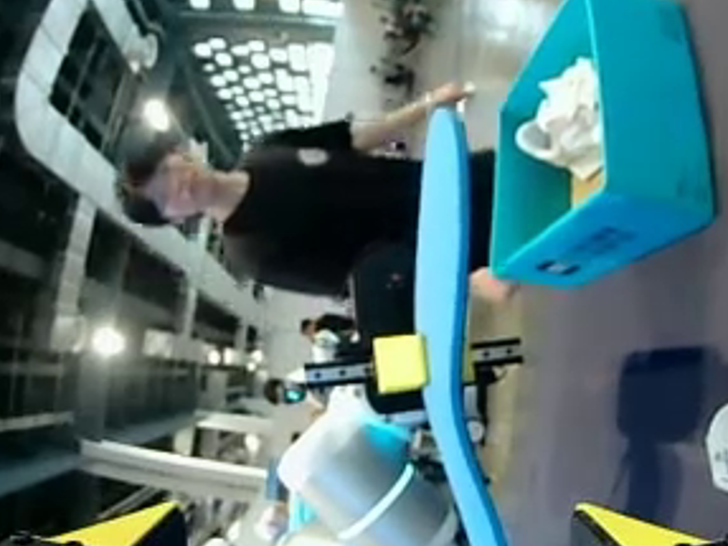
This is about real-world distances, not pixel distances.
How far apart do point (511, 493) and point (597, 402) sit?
357 millimetres

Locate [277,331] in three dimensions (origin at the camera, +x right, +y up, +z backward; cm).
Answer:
(-122.3, -81.7, -747.7)

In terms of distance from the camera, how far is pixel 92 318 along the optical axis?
264.14 inches

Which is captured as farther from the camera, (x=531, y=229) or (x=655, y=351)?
(x=531, y=229)

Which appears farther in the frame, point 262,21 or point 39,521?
point 262,21

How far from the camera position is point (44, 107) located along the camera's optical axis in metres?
5.071

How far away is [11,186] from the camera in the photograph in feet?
16.353

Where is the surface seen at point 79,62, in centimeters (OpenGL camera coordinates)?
(-354.5, 270.2, -566.1)

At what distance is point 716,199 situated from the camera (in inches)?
18.19

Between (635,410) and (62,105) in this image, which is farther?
(62,105)

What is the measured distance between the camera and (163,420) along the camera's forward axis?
7.605 meters

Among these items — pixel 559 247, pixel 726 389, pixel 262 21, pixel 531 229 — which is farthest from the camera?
pixel 262 21

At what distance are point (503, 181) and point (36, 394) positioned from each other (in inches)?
265.12

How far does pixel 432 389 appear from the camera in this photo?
0.228 meters

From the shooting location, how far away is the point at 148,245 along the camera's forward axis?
7.590 metres

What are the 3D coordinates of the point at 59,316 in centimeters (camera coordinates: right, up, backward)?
(-392.9, -48.0, -608.8)

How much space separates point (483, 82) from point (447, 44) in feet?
7.783

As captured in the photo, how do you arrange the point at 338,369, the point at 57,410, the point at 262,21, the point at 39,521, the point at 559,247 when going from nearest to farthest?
the point at 338,369, the point at 559,247, the point at 39,521, the point at 57,410, the point at 262,21

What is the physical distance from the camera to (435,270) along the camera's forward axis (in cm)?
23.0

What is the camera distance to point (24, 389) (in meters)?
5.473

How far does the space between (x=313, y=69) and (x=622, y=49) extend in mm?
7756

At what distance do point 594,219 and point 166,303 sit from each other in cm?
822.1

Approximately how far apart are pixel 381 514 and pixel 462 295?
0.327 metres
